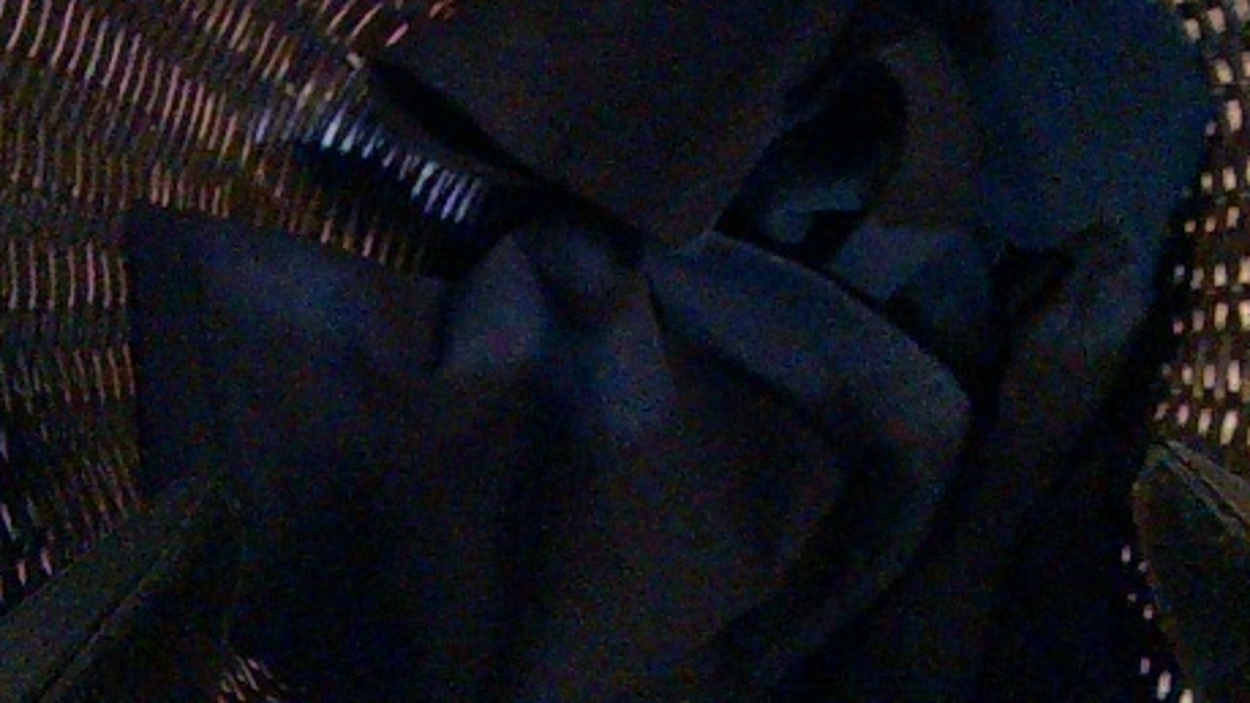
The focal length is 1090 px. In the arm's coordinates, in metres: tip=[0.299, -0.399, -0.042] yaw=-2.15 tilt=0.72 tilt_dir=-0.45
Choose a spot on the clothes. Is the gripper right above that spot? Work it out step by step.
Clothes: pixel (657, 388)
Going straight down, the gripper lands at: (676, 452)
Gap right in the image ~ -0.005 m
Gap up in the image ~ 0.015 m
Image right, in the arm's axes = (cos(yaw), sin(yaw)) = (cos(-2.15), sin(-2.15)) = (-0.547, -0.837)
Image up, in the arm's axes = (-sin(yaw), cos(yaw)) = (0.837, -0.547)
Move = gap right * image right + gap up * image up = -0.005 * (-0.547, -0.837) + 0.015 * (0.837, -0.547) = (0.015, -0.004) m
Target = tip + move = (0.299, -0.399) + (0.015, -0.004) = (0.314, -0.403) m
Distance to move = sqrt(0.015**2 + (-0.004)**2) = 0.016 m
Lined up (within 0.02 m)? 0.016 < 0.02, so yes
